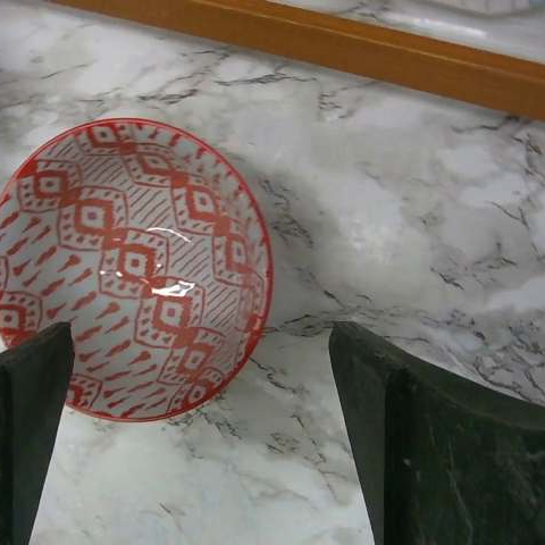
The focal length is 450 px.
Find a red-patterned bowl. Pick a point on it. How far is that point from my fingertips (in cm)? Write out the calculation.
Where the fingertips would meet: pixel (201, 329), depth ≈ 14.9 cm
Red-patterned bowl: pixel (127, 235), depth ≈ 21.9 cm
Ahead = object depth - fingertip depth = 21.9 - 14.9 = 7.0 cm
Right of the fingertips ≈ -4.0 cm
Down from the fingertips ≈ -3.7 cm
Straight-line distance = √(ahead² + right² + down²) = √(7.0² + (-4.0)² + (-3.7)²) = 8.9 cm
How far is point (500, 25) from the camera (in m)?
0.189
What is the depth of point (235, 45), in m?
0.216
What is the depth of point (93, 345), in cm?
21.0
